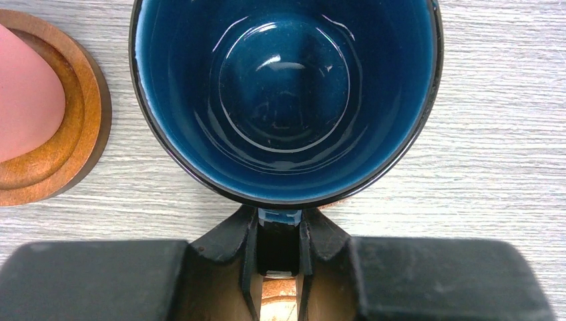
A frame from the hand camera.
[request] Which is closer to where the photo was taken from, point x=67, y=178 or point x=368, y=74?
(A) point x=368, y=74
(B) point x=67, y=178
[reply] A
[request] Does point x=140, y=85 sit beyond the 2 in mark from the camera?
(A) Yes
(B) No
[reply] A
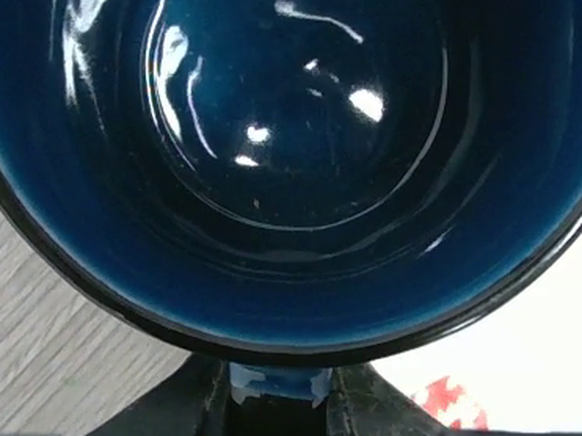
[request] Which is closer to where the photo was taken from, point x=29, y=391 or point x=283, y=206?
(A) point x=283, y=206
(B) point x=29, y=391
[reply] A
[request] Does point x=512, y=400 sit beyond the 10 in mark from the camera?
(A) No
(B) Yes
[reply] A
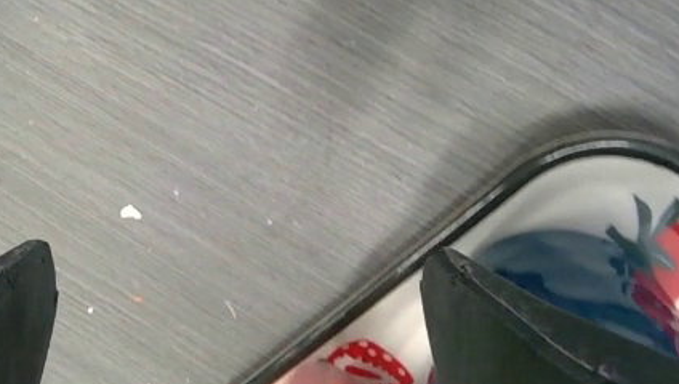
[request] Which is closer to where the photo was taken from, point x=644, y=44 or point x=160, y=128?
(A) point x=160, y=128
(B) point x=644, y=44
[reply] B
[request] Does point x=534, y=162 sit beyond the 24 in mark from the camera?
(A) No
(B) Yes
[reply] A
